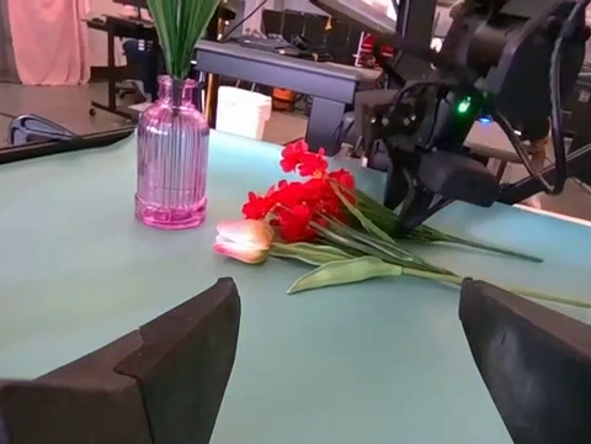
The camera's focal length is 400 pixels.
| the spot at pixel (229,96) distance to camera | 2.66 meters |
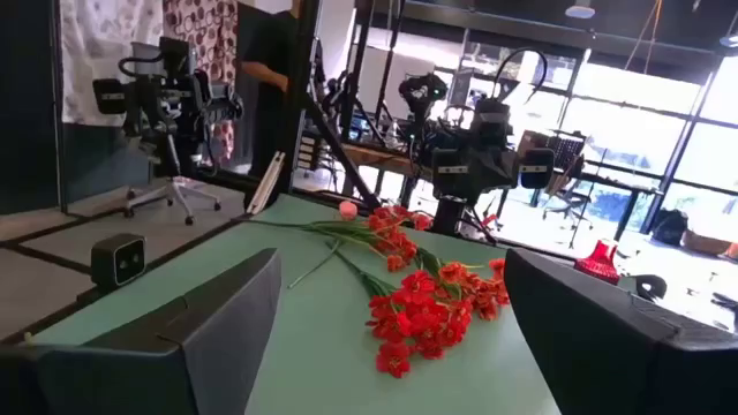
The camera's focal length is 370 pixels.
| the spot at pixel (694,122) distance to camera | 3.89 meters |
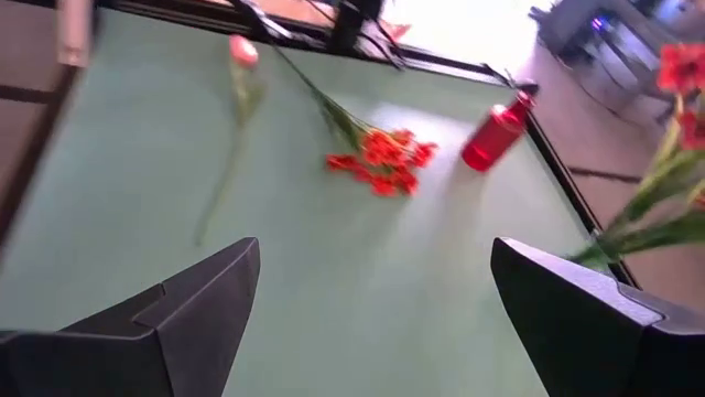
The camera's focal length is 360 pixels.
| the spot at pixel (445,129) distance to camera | 0.61 meters |
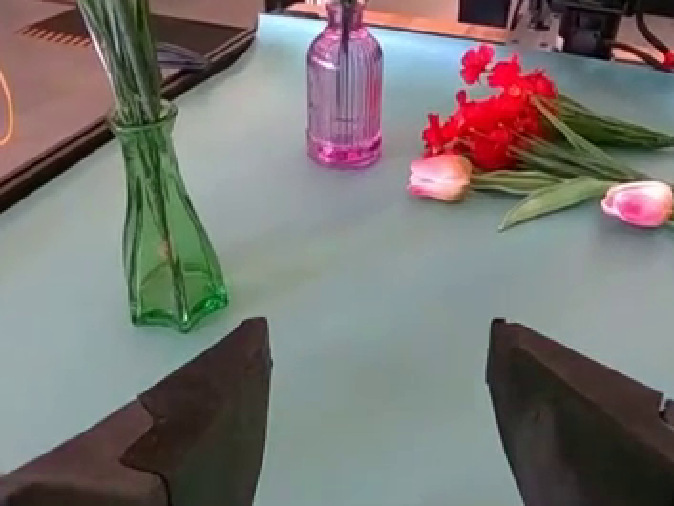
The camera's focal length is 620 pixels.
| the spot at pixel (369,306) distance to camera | 0.38 meters |
